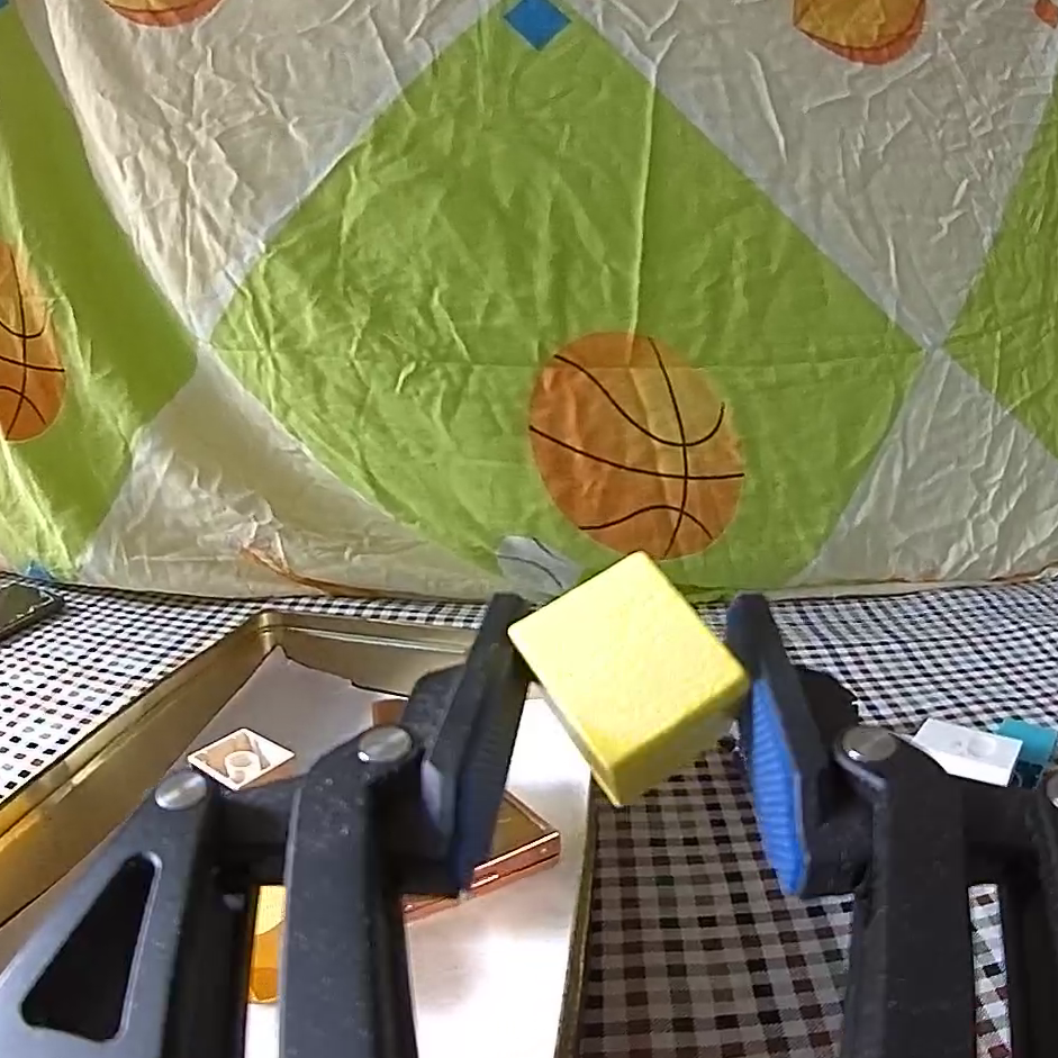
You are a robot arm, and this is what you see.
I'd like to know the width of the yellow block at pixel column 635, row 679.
around 2.5 centimetres
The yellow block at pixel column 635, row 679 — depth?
around 9.3 centimetres
